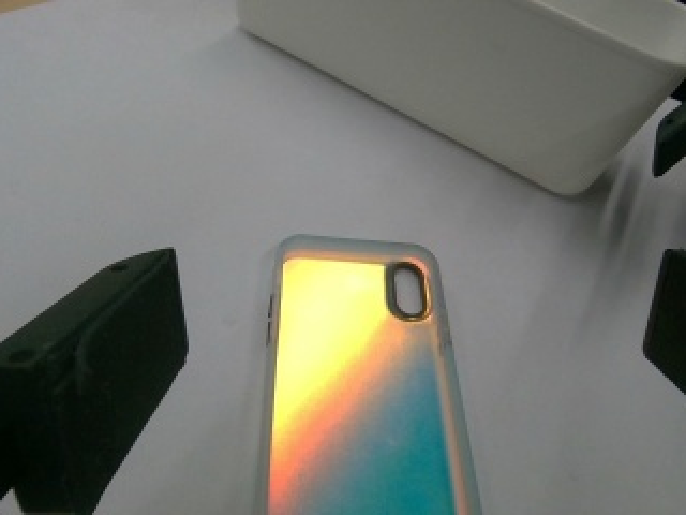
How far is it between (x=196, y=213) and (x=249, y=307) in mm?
58

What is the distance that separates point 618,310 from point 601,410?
2.42 inches

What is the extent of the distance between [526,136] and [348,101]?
0.113m

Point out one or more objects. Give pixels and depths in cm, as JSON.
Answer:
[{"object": "phone case", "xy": [361, 376], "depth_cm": 18.4}]

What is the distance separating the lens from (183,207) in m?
0.223

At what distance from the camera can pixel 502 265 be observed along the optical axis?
0.772 feet

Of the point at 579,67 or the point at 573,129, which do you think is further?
the point at 573,129

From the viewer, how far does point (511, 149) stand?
0.269m

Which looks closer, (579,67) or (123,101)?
(579,67)

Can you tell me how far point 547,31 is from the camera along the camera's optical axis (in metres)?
0.218

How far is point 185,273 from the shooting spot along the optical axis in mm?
201

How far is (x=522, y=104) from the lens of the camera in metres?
0.248

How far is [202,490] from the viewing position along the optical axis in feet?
0.496

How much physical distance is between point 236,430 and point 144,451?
30mm

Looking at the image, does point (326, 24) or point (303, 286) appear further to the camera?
point (326, 24)

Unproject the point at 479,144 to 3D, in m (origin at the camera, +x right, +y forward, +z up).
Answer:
(0.083, 0.280, 0.069)

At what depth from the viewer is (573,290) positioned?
0.233m

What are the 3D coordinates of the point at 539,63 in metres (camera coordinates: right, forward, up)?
(0.099, 0.229, 0.098)
